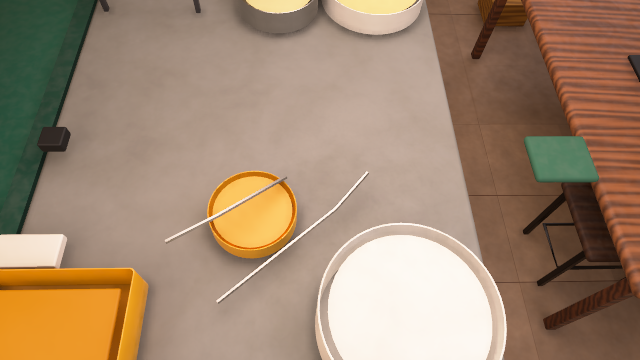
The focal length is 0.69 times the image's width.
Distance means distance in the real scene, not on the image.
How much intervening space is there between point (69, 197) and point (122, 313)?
0.524 metres

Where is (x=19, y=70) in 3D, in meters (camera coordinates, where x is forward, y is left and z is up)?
(2.051, 1.374, 0.501)

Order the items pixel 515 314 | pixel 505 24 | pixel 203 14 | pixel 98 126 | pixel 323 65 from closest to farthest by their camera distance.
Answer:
1. pixel 98 126
2. pixel 323 65
3. pixel 203 14
4. pixel 515 314
5. pixel 505 24

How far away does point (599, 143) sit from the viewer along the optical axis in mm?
2033

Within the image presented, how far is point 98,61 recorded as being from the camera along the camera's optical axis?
2059 mm

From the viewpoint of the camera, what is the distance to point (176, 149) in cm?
183.7

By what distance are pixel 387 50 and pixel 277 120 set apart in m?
0.676

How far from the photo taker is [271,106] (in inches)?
77.57

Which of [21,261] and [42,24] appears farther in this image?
[42,24]

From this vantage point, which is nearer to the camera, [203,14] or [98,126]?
[98,126]

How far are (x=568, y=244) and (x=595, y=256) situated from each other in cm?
65.5

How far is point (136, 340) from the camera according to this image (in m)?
1.426

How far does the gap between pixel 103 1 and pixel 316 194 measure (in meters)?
1.444

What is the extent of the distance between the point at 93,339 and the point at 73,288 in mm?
265

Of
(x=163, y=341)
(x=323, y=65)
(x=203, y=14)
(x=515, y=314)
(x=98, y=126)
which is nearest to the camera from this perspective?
(x=163, y=341)

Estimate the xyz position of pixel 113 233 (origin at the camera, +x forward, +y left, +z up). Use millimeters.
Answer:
(1642, 756, -196)

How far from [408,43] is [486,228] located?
1.196m

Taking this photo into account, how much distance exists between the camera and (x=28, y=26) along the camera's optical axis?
2193mm

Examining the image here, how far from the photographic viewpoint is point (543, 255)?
8.490ft

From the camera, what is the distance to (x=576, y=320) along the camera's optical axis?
2.189 meters

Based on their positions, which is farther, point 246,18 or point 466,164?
point 466,164

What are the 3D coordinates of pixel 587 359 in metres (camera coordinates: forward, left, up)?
(2.309, -1.377, -0.924)

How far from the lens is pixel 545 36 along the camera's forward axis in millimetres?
2375
